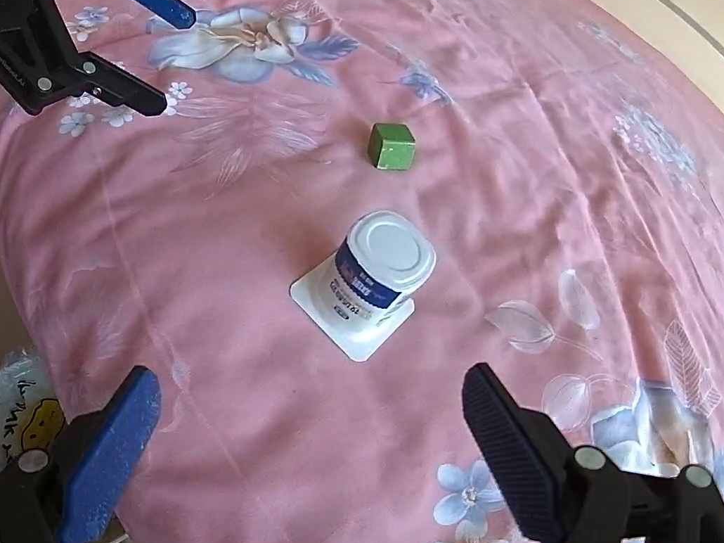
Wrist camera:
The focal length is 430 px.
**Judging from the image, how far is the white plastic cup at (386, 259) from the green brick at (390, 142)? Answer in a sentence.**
From the white plastic cup at (386, 259) to the green brick at (390, 142) it is 15.6 cm.

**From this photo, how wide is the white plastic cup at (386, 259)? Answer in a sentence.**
The true width of the white plastic cup at (386, 259) is 4.3 cm.

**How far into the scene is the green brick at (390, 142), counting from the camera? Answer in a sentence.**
From the lens, the green brick at (390, 142) is about 33.4 cm away.

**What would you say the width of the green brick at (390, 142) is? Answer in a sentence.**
The green brick at (390, 142) has a width of 3.8 cm.

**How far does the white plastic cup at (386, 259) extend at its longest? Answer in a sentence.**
A ruler laid along the white plastic cup at (386, 259) would read about 7.5 cm.

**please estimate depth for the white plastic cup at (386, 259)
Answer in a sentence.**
Seen from the camera, the white plastic cup at (386, 259) lies at a depth of 21.2 cm.

